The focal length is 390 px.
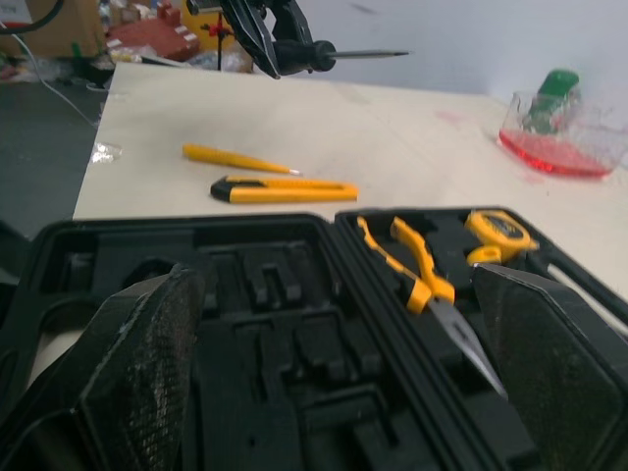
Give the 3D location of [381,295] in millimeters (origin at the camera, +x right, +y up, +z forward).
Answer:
(41, -35, 233)

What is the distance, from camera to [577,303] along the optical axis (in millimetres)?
69

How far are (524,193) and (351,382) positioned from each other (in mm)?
370

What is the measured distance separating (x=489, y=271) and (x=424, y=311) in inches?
6.04

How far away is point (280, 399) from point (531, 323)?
0.434 feet

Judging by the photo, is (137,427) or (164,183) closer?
(137,427)

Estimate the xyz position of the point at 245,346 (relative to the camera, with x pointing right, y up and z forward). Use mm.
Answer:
(-36, -59, 208)

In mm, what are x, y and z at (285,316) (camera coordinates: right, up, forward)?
(-16, -47, 230)

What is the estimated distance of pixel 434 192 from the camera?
421 mm

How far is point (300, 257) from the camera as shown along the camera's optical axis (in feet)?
0.878

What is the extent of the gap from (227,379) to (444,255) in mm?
174

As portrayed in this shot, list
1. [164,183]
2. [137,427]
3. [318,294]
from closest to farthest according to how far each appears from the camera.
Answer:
1. [137,427]
2. [318,294]
3. [164,183]

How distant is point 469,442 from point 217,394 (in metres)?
0.115

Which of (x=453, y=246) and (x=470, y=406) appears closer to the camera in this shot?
(x=470, y=406)

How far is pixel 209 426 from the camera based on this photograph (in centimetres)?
16.8

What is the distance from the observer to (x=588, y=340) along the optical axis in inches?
2.39

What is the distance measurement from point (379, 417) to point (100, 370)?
6.07 inches

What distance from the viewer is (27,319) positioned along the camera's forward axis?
18.1 centimetres

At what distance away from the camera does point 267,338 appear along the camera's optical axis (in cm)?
20.6

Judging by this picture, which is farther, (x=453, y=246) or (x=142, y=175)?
(x=142, y=175)

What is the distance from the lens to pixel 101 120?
462 millimetres

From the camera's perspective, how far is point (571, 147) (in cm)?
55.6

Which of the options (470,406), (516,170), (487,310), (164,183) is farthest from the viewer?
(516,170)
